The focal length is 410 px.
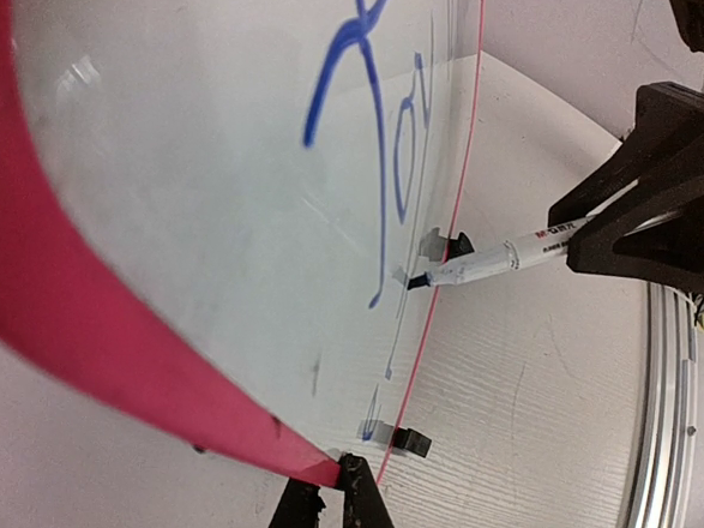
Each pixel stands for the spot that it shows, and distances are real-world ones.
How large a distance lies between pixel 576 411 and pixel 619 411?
0.062 m

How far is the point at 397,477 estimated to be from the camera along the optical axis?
24.9 cm

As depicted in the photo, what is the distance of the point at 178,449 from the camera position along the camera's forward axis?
222 mm

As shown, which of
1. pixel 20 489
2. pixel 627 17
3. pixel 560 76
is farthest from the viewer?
pixel 560 76

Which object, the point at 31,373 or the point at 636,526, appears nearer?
the point at 31,373

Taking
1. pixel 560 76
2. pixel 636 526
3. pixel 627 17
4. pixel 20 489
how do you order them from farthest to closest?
pixel 560 76, pixel 627 17, pixel 636 526, pixel 20 489

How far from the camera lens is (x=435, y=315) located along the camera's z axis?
307mm

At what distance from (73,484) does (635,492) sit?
459 mm

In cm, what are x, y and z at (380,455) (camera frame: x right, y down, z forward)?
(2.0, 12.7, 25.2)

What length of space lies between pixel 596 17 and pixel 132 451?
0.676 m

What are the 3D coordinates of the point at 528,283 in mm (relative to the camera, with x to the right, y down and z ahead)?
(158, 18, 344)

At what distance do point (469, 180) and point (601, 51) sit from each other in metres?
0.340

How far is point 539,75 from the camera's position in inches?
20.47

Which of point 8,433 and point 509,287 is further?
point 509,287

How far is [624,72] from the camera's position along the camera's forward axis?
46.8cm

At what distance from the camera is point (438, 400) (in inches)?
10.99

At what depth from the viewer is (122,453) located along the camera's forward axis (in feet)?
0.690

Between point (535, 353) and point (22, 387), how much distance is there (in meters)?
0.392

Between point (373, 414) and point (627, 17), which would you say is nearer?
point (373, 414)

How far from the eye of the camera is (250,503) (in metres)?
0.219

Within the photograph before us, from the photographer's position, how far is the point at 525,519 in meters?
0.255

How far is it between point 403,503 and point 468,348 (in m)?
0.125

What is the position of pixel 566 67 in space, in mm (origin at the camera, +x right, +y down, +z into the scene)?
(319, -285, 497)
